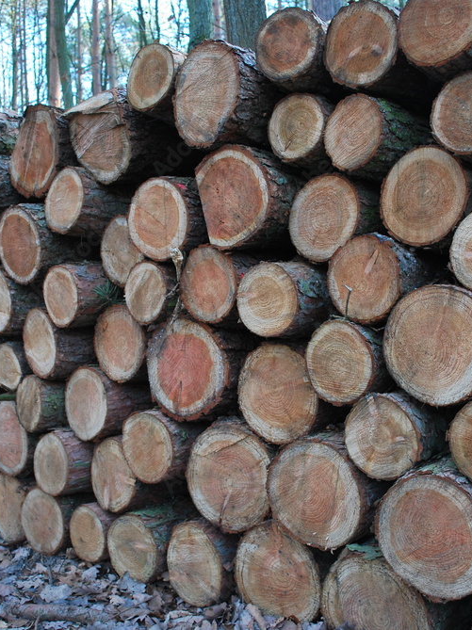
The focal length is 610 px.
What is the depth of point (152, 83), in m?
2.929
